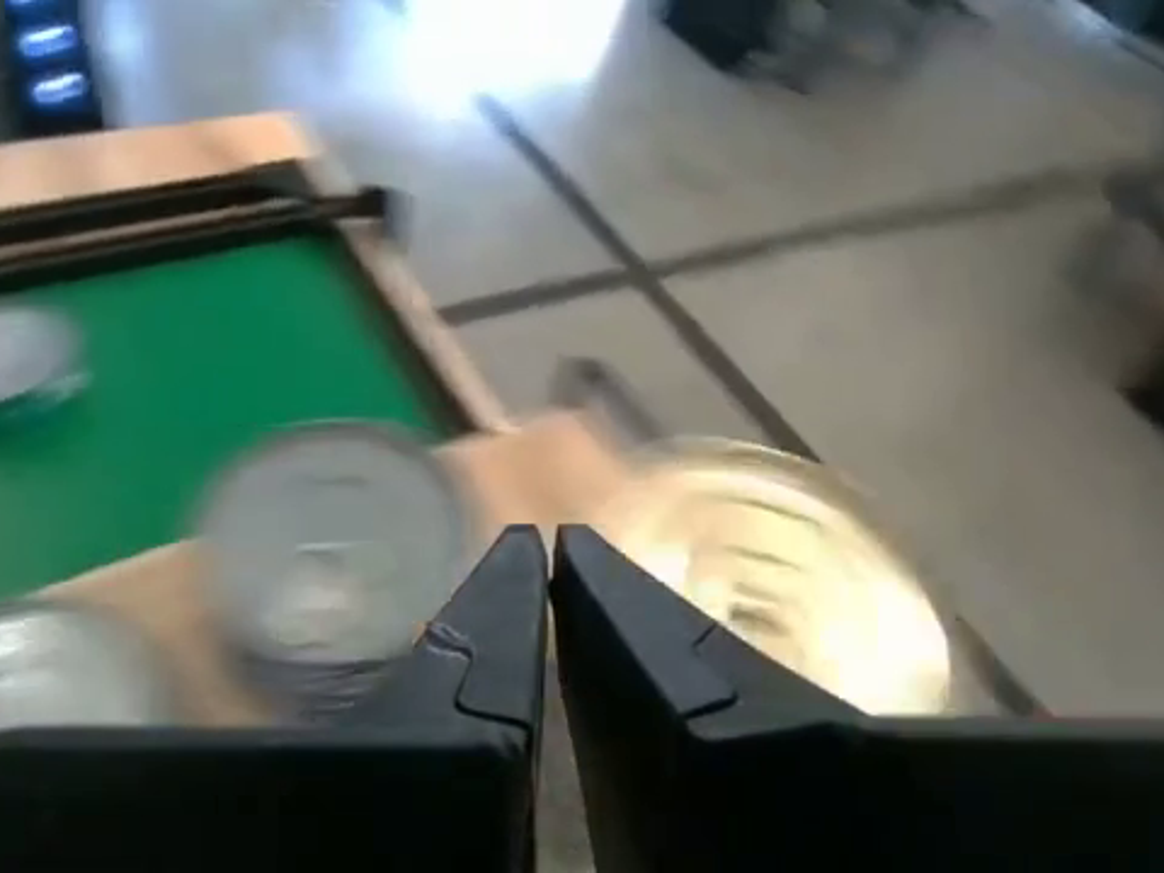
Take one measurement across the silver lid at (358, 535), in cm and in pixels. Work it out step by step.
Real size ≈ 8.1 cm
Endpoints: (220, 628), (446, 478)
Apparent size = √((446 - 220)² + (628 - 478)²) = 271 px
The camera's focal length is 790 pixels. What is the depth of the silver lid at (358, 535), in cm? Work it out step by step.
Distance = focal length × real size / apparent size = 790 × 8.1 / 271 = 23.6 cm
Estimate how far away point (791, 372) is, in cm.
197.3
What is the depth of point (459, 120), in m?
2.520
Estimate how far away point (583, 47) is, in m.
3.000
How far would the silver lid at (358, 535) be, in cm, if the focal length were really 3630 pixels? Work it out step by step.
Distance = focal length × real size / apparent size = 3630 × 8.1 / 271 = 108.5 cm
